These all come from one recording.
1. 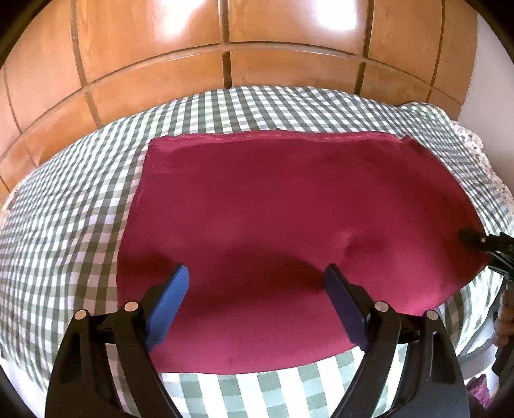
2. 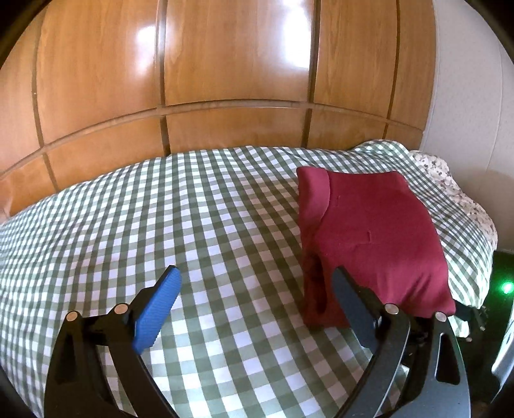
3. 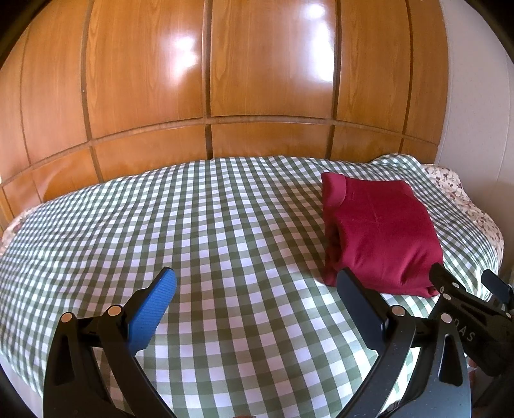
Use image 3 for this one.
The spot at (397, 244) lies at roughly 0.222 m from the camera.
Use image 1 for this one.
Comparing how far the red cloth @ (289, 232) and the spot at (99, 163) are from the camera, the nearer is the red cloth @ (289, 232).
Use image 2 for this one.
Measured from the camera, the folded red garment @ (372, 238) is 0.191 m away.
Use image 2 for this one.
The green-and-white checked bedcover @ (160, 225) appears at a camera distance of 0.282 m.
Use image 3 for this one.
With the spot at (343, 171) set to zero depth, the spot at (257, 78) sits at -0.073 m.
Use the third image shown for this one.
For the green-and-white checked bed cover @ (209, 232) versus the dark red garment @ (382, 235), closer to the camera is the dark red garment.
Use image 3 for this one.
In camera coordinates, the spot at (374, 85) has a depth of 0.509 m.
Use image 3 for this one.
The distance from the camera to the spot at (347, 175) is 0.527 m.
